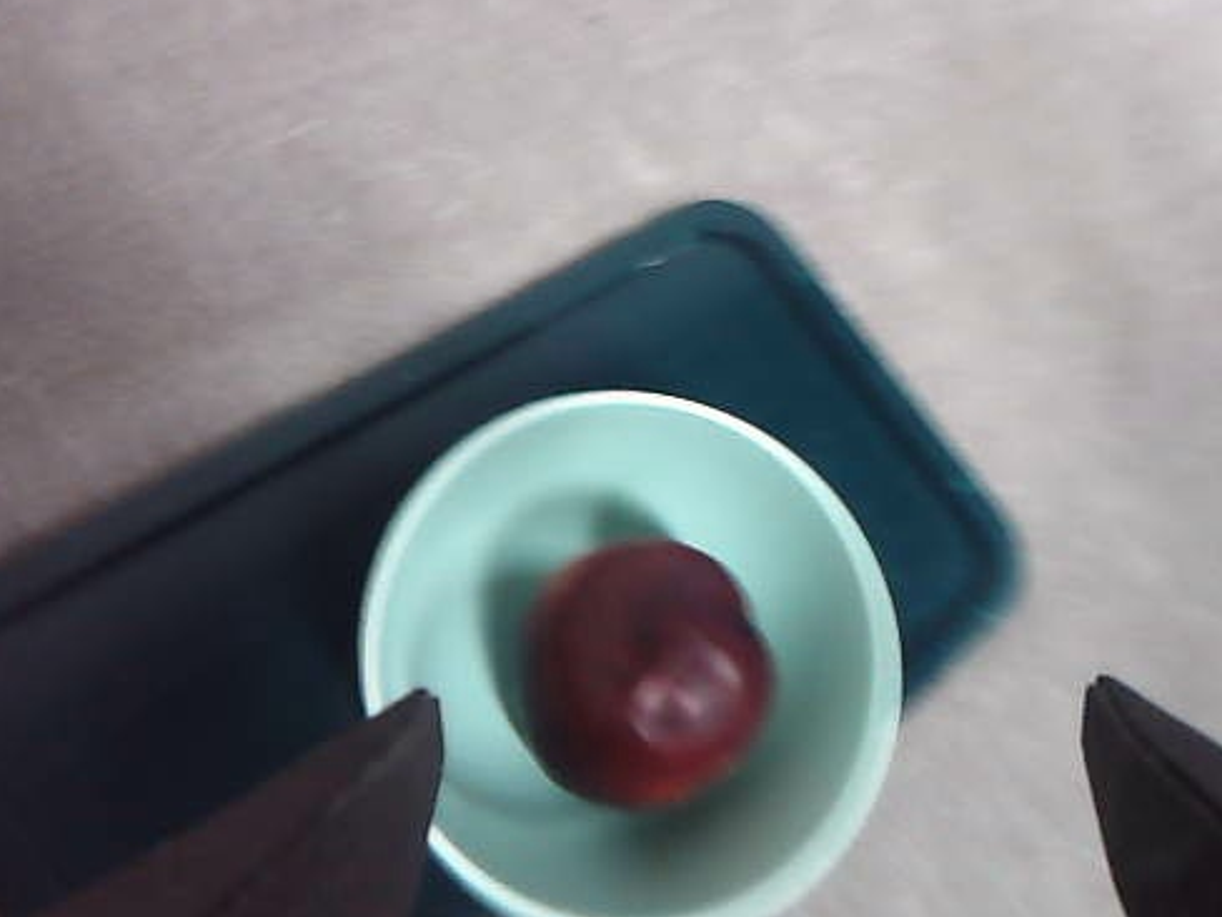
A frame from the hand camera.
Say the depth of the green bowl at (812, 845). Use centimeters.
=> roughly 26 centimeters
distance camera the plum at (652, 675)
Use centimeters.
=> roughly 25 centimeters
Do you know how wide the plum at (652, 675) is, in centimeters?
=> roughly 6 centimeters
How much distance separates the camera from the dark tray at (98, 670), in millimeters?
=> roughly 265 millimeters
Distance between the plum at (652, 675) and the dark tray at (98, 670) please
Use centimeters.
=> roughly 13 centimeters
